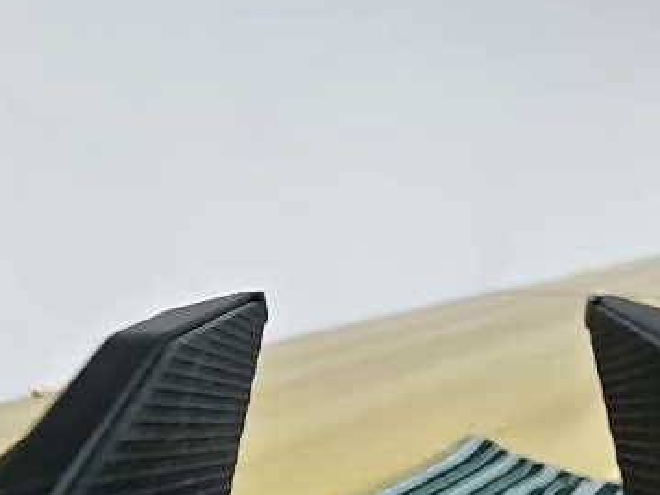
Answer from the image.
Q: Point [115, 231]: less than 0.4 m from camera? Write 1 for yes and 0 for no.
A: 0
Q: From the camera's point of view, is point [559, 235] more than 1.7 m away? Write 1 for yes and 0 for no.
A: 0
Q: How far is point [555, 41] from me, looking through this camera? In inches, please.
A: 38.2 in
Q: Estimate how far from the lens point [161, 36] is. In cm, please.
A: 70.0 cm
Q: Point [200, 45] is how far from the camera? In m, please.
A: 0.720 m
